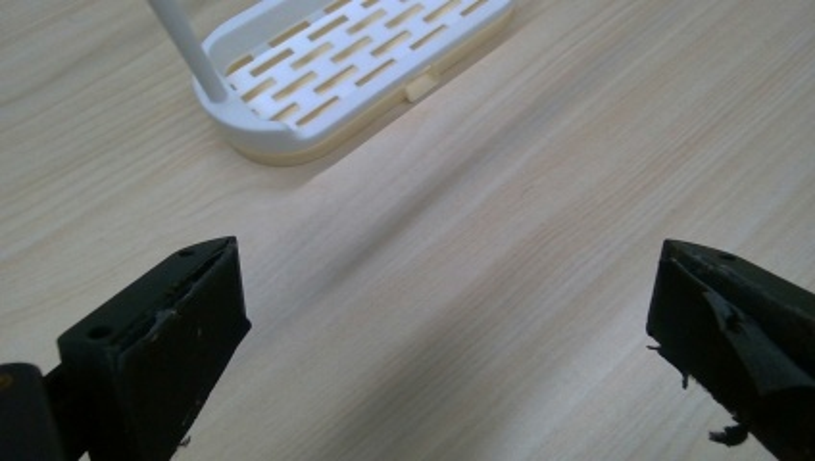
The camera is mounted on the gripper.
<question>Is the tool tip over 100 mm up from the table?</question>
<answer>no</answer>
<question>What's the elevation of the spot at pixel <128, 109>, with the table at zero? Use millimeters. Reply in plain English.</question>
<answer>Measured up from the table, the spot at pixel <128, 109> is at 0 mm.</answer>
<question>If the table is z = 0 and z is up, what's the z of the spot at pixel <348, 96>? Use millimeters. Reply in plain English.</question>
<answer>Relative to the table, the height of the spot at pixel <348, 96> is 16 mm.</answer>
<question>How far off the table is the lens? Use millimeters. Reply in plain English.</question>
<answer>The lens's height over the table is 161 mm.</answer>
